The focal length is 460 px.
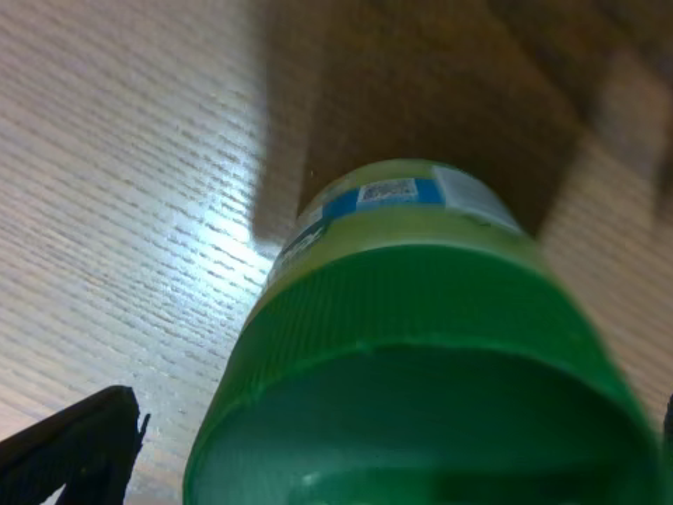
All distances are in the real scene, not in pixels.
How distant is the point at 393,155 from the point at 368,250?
6.3cm

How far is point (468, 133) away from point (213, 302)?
0.306 feet

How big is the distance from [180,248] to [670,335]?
15.8 cm

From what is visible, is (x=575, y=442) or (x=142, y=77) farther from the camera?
(x=142, y=77)

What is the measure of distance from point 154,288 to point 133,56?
0.225ft

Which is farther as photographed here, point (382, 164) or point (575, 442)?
point (382, 164)

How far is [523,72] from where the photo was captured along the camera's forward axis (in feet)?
0.370

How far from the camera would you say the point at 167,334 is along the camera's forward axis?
0.156 meters

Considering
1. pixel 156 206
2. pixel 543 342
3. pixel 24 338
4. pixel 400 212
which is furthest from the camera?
pixel 24 338

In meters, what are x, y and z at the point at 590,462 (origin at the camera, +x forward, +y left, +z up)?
(0.056, -0.033, -0.027)

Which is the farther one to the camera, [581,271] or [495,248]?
[581,271]

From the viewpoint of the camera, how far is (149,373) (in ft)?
0.536

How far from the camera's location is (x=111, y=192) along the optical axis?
0.136m

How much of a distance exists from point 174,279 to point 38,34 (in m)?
0.074

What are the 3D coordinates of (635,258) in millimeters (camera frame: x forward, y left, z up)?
(131, -89, -2)

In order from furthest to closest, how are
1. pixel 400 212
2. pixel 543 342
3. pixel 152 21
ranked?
1. pixel 152 21
2. pixel 400 212
3. pixel 543 342

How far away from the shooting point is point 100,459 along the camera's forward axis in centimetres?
8.6

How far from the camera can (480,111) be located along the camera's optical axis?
0.118 m

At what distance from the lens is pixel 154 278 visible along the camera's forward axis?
0.147 metres

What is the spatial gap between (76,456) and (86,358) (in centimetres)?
9.5

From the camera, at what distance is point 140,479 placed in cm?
18.7

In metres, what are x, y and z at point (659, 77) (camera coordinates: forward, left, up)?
(0.110, -0.082, 0.044)

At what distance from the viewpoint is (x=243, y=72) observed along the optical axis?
0.391 feet
